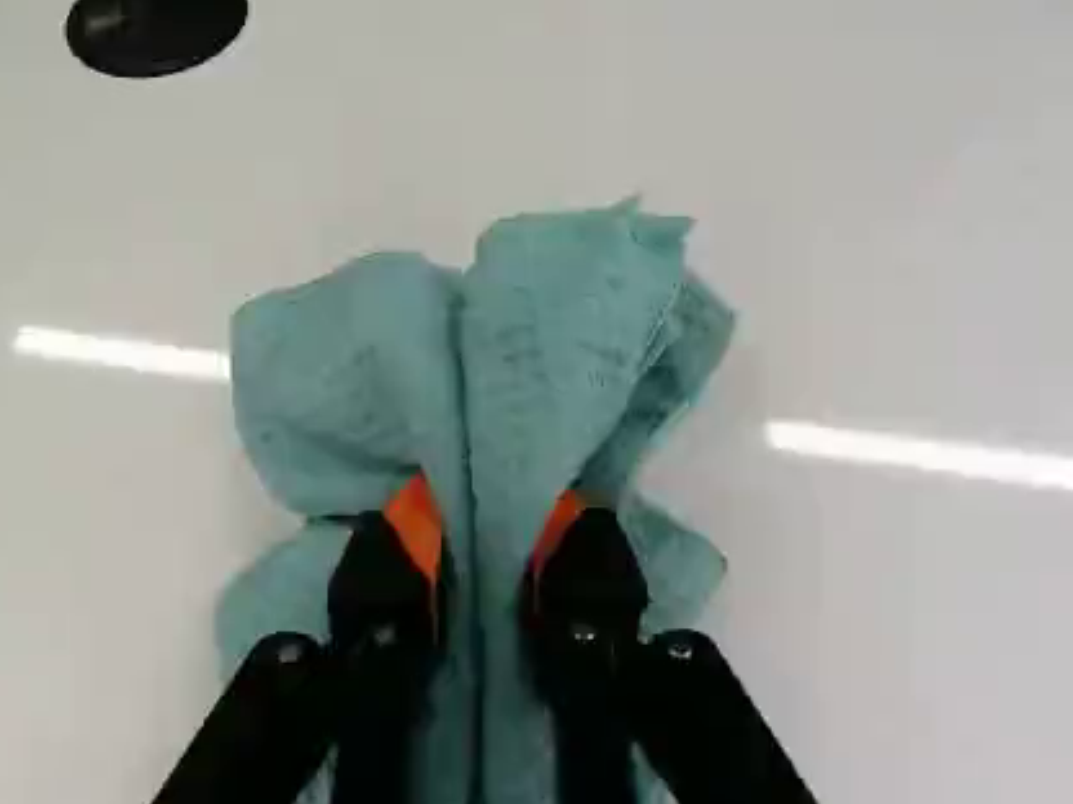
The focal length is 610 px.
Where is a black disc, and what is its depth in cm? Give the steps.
Pixel: (156, 19)
Endpoints: (68, 18), (246, 18)
Span in the image = 246 − 68 = 178 px
Actual span ≈ 8.8 cm
Distance from the camera = focal length × actual span / span in the image = 610 × 8.8 / 178 = 30.2 cm
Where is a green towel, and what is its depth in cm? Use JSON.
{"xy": [522, 377], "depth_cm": 15.5}
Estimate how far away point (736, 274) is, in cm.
24.5
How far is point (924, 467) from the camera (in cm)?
21.3
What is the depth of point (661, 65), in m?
0.29
